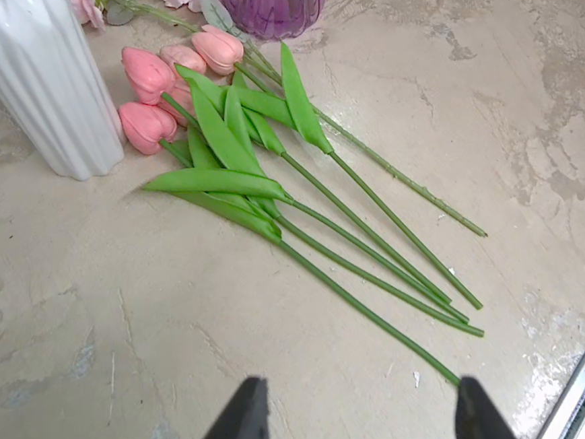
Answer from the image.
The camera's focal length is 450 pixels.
Compute the depth of the spot at (445, 398) in camera coordinates. Give it in centimeters. Answer in a sentence. -> It's 32.6 centimeters away.
closer to camera: the spot at (241, 132) or the spot at (15, 417)? Tell me briefly. -> the spot at (15, 417)
Depth reading at the spot at (153, 103) (centimeters)? Tell me briefly. -> 37.6 centimeters from the camera.
From the camera's point of view, is the spot at (200, 324) or the spot at (452, 93) farther away? Tell me briefly. -> the spot at (452, 93)
How far is it from the spot at (452, 93) over to the spot at (153, 103) (centimeters)? Tell me briefly. -> About 28.3 centimeters apart.
Check whether the distance from the camera to the spot at (196, 392) is below 20 centimeters. True or false? -> False.
